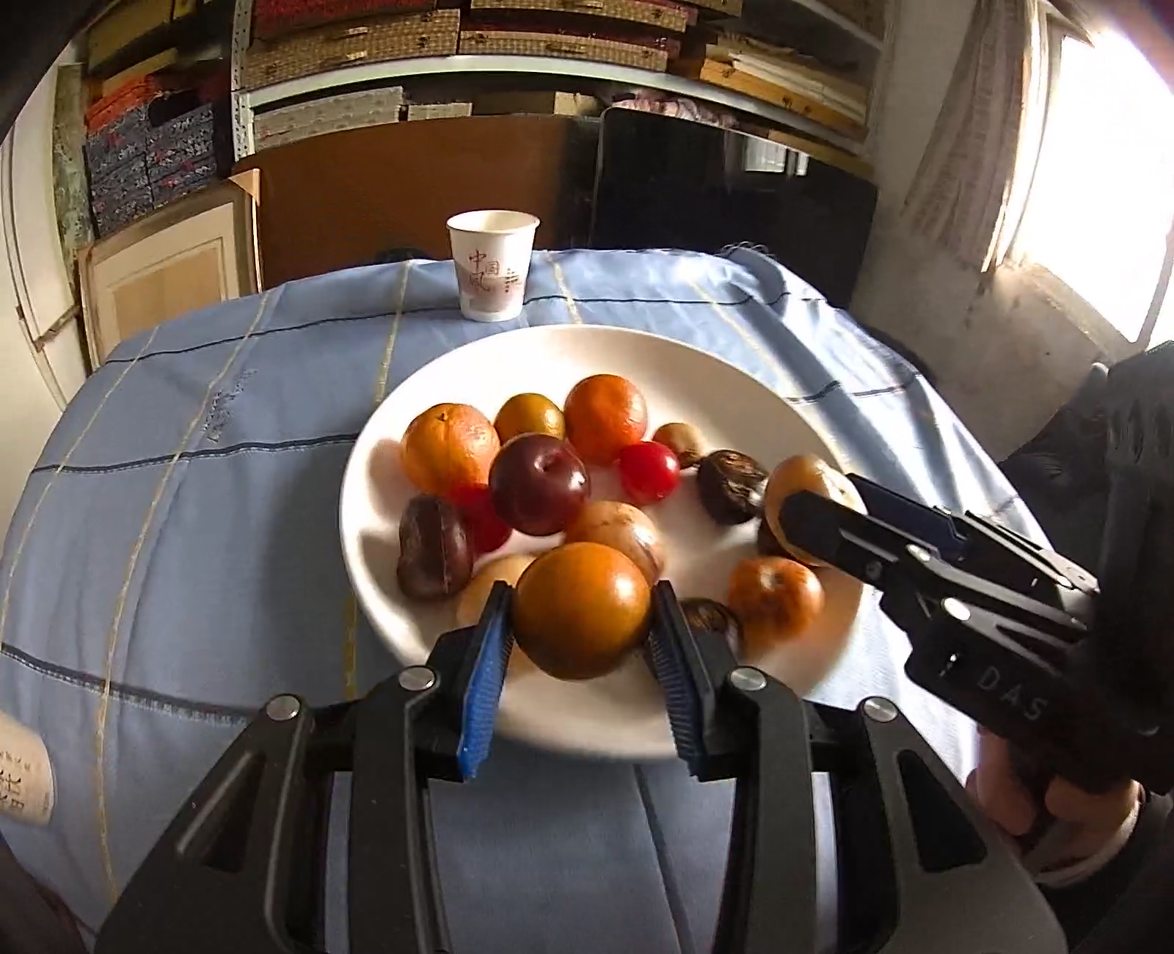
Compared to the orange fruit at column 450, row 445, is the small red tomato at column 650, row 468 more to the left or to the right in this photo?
right
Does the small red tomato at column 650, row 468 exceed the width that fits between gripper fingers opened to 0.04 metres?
no
